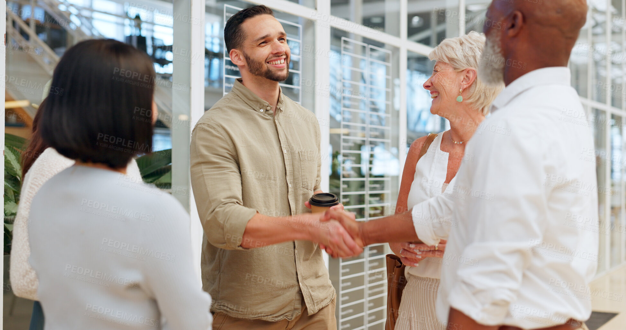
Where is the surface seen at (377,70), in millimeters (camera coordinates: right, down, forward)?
(514, -758, 3775)

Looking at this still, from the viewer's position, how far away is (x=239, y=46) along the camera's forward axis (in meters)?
1.95

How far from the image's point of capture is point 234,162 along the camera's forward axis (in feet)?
5.58

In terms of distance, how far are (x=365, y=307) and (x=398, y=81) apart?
1.86 meters

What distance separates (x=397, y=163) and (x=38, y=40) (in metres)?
2.79

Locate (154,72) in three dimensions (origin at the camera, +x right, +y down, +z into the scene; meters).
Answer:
(-0.35, -0.20, 1.04)

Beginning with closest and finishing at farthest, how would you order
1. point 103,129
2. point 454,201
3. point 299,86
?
1. point 103,129
2. point 454,201
3. point 299,86

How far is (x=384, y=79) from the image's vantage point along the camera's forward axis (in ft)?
12.7

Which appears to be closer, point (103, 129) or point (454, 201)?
point (103, 129)

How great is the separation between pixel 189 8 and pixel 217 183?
4.04ft

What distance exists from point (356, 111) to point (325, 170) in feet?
1.90

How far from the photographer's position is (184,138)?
8.05ft

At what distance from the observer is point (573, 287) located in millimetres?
1028

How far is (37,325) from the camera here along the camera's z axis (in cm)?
158

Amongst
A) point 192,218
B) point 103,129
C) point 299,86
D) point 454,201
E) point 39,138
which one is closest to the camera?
point 103,129

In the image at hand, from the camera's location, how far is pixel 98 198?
3.09ft

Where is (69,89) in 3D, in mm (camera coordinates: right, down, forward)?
(-494, -153, 959)

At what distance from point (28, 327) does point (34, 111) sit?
92 centimetres

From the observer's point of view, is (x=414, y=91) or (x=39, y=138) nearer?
(x=39, y=138)

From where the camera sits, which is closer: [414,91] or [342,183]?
[342,183]

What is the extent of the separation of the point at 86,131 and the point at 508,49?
0.97 meters

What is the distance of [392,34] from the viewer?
3.92m

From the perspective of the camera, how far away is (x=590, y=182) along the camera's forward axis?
1.06 metres
